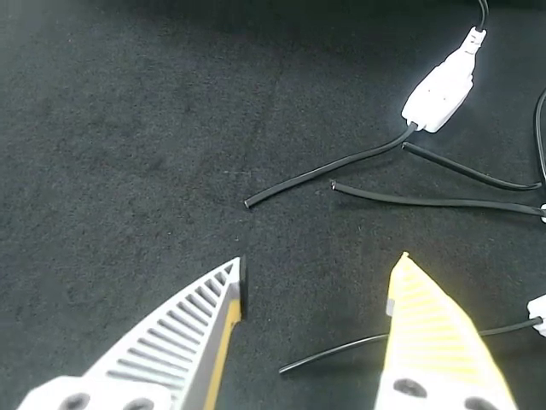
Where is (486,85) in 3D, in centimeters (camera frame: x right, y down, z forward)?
(17.0, -8.7, 29.7)

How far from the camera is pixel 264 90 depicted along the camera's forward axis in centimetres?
28.1

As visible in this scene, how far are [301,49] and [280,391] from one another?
24.4 centimetres

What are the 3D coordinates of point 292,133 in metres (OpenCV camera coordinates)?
(0.019, -0.045, 0.262)

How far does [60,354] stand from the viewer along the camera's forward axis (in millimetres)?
185

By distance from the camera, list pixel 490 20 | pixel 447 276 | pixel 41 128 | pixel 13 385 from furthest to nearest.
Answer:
pixel 490 20
pixel 41 128
pixel 447 276
pixel 13 385

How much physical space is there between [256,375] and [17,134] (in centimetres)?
20.8

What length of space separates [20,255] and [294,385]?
0.157 meters

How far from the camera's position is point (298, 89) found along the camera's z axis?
0.931ft

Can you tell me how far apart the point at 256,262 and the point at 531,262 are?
158 mm

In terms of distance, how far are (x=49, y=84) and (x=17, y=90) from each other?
21 mm

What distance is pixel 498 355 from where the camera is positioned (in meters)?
0.196

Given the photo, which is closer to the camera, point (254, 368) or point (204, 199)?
point (254, 368)

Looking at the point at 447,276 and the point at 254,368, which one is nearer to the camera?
the point at 254,368

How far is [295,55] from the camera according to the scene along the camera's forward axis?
0.993 feet

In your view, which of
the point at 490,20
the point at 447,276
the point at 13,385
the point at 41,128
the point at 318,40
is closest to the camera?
the point at 13,385

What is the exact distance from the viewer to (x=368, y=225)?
0.753 ft

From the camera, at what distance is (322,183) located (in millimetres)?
243

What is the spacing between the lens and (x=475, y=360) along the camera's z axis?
8.6 cm

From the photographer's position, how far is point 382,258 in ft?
0.719

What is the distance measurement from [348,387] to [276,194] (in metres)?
0.111

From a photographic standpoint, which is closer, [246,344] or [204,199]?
[246,344]

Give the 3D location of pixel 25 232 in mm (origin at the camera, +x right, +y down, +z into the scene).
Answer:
(-132, 18, 215)
